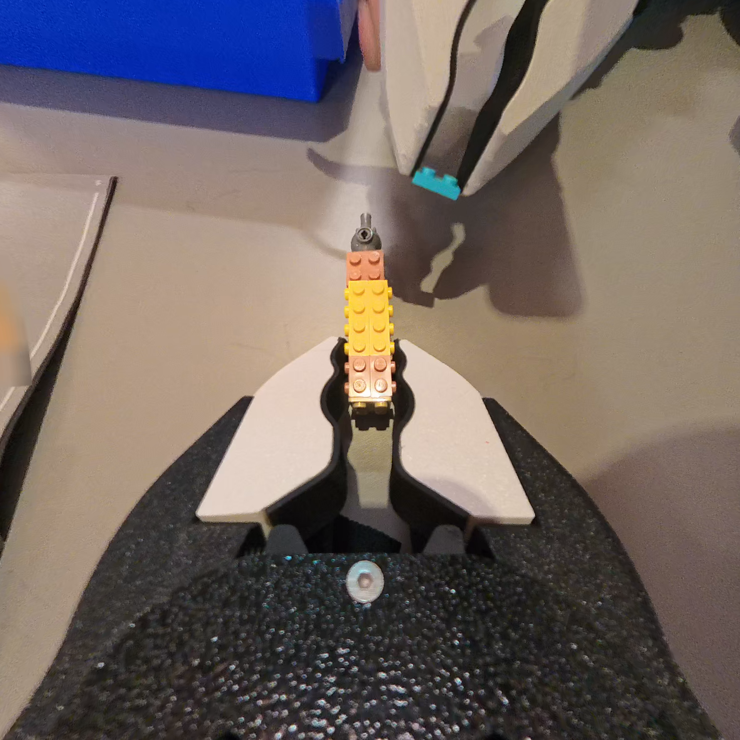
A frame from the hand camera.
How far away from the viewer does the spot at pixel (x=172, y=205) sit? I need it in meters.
The depth is 0.18 m.
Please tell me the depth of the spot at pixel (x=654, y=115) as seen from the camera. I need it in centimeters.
Its depth is about 19 cm.
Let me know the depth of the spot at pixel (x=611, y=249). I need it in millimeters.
Roughly 168 mm.
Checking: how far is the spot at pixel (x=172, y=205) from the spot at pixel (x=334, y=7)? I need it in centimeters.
13 cm
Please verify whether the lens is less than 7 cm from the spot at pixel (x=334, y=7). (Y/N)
N
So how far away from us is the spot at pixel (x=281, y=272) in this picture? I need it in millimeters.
Looks like 165 mm.
